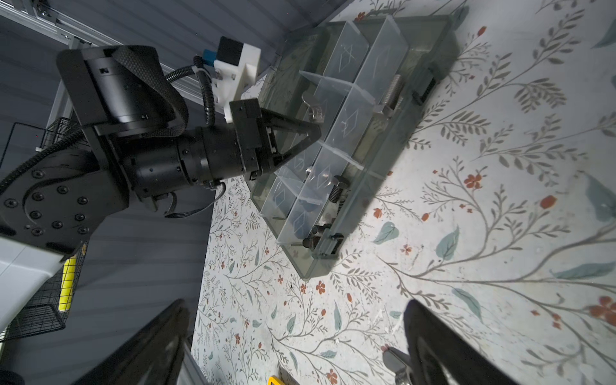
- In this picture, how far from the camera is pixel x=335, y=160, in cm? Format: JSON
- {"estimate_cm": 28.8}
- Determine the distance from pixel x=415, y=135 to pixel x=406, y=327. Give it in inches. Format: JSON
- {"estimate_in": 8.1}
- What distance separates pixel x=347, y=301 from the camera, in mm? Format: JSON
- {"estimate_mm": 272}
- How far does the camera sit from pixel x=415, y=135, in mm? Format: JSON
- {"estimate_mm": 245}
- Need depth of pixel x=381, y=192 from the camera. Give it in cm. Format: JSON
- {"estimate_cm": 26.4}
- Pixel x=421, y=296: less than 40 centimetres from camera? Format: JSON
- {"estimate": true}
